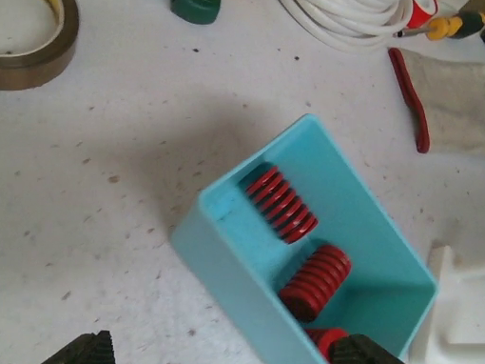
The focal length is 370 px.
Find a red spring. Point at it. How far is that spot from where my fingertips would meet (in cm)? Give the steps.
Where the fingertips would meet: pixel (228, 355), depth ≈ 9.5 cm
Red spring: pixel (271, 193), depth ≈ 26.0 cm
Ahead = object depth − fingertip depth = 26.0 − 9.5 = 16.5 cm
Right of the fingertips ≈ 3.1 cm
Down from the fingertips ≈ -5.5 cm
Straight-line distance = √(ahead² + right² + down²) = √(16.5² + 3.1² + (-5.5)²) = 17.7 cm
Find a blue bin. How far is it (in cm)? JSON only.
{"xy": [224, 241], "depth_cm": 18.1}
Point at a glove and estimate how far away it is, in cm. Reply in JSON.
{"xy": [468, 105], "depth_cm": 43.7}
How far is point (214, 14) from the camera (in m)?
0.296
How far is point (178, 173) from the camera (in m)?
0.260
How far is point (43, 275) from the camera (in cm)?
20.5
